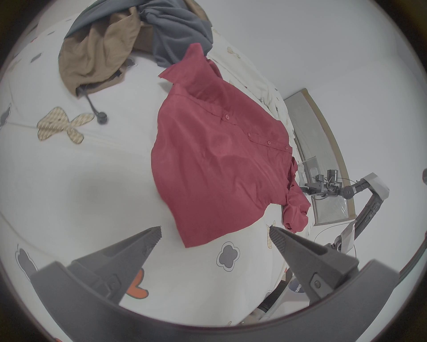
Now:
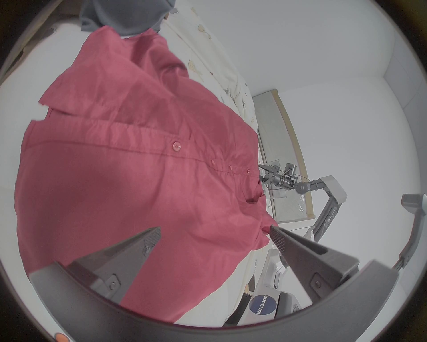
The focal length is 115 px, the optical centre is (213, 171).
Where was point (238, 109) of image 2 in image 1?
[272, 113]
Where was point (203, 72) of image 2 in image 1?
[240, 88]
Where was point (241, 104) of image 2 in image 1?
[275, 109]
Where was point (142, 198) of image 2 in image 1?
[225, 169]
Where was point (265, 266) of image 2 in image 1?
hidden
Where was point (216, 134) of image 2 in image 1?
[259, 136]
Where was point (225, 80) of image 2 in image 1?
[258, 91]
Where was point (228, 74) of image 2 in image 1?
[259, 85]
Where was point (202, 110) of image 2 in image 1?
[249, 120]
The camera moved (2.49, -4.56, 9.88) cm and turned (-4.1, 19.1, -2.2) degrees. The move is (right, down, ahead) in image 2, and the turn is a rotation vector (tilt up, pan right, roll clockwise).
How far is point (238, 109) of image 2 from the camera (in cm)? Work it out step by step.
Match in image 1: (272, 113)
Lens distortion: too large to triangulate
Estimated depth ≈ 63.0 cm
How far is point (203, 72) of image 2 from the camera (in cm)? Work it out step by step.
Match in image 1: (240, 88)
Lens distortion: too large to triangulate
Estimated depth ≈ 34.1 cm
